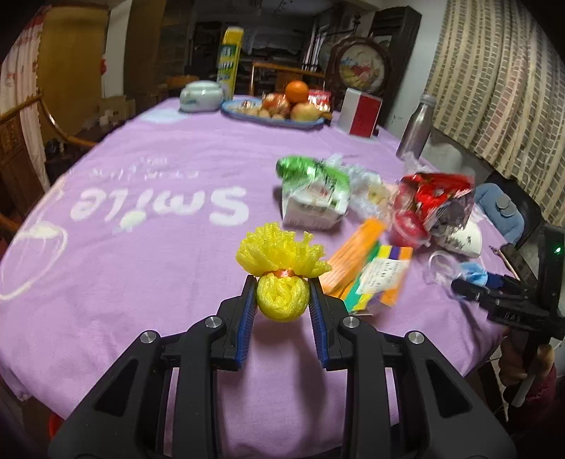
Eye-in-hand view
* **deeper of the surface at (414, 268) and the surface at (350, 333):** the surface at (414, 268)
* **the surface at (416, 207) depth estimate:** 9.3 inches
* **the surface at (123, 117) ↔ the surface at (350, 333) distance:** 94.6 inches
